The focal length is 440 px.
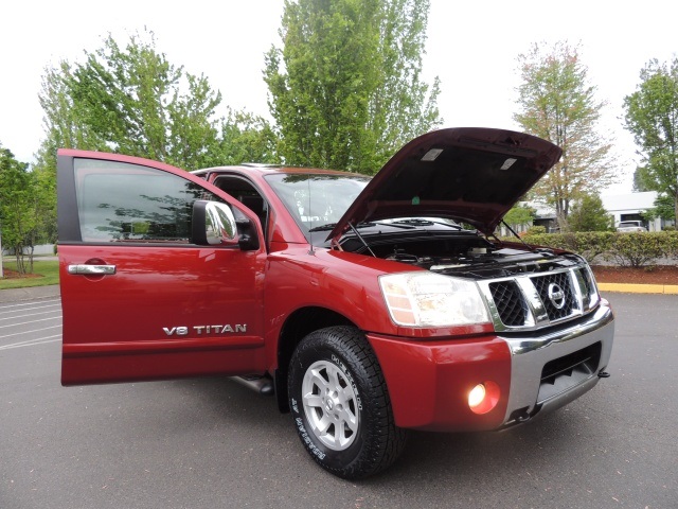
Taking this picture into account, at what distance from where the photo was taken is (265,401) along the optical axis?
3488 millimetres

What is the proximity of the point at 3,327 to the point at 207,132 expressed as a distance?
776cm

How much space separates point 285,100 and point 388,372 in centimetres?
767

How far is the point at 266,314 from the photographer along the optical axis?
2752 mm

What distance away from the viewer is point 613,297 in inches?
306

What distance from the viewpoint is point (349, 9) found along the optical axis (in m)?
8.47

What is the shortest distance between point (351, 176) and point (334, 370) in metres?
1.99

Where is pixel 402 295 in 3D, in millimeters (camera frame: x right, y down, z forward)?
(294, 190, 2059)

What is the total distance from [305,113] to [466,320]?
7.51 m

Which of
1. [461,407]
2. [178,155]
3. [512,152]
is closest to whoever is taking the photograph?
[461,407]

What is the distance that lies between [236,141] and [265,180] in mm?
10988

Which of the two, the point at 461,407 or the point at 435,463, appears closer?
the point at 461,407

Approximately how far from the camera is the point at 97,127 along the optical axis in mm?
12094

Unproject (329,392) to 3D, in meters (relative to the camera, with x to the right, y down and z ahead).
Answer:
(-0.05, 0.74, 2.37)

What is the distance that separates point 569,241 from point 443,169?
9092 millimetres

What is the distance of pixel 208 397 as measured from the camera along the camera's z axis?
363cm

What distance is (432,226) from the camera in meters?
3.52

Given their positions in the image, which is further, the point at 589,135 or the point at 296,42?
the point at 589,135

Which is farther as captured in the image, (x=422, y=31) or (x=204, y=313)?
(x=422, y=31)

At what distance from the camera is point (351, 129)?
8.79 m

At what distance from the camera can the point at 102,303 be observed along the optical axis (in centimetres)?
260

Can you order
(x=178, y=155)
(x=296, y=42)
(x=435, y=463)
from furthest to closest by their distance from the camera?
(x=178, y=155) > (x=296, y=42) > (x=435, y=463)

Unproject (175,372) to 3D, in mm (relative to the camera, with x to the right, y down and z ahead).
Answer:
(-1012, 731, 2730)
